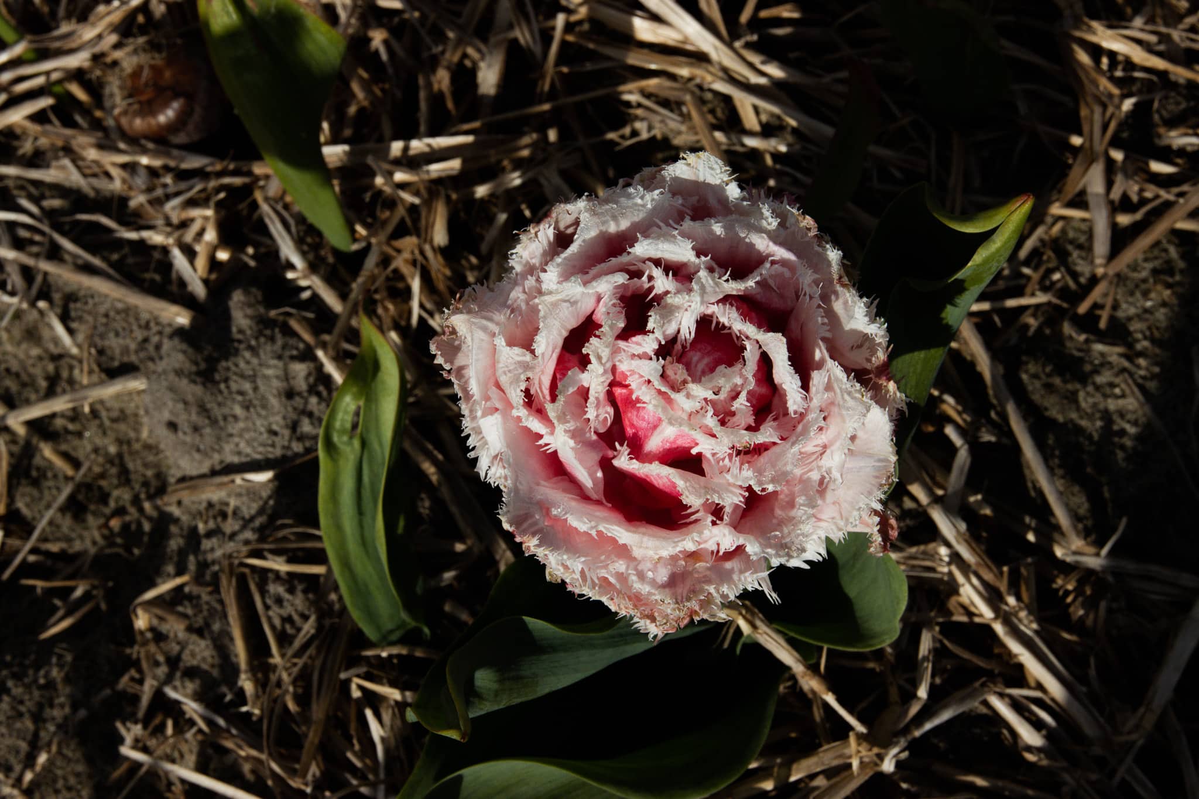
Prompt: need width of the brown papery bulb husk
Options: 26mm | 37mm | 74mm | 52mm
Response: 26mm

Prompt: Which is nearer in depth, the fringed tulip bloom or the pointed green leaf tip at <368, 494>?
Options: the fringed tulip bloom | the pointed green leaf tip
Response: the fringed tulip bloom

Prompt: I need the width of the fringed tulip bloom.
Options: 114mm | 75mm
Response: 75mm

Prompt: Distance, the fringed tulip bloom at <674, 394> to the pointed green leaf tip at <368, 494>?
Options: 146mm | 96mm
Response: 96mm

